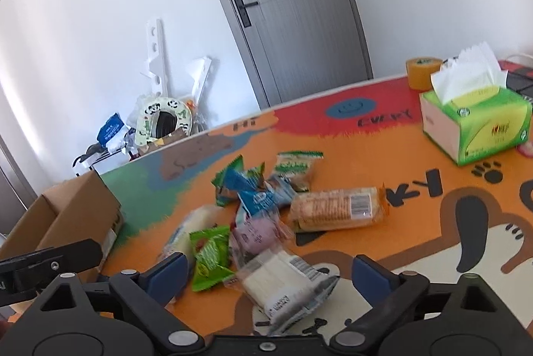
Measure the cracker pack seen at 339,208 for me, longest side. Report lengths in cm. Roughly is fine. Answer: 10 centimeters
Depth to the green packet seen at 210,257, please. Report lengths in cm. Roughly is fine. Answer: 26 centimeters
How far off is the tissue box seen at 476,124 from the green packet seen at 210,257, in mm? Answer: 311 millimeters
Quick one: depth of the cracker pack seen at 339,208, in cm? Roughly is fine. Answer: 26 centimeters
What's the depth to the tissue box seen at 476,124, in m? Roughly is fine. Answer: 0.24 meters
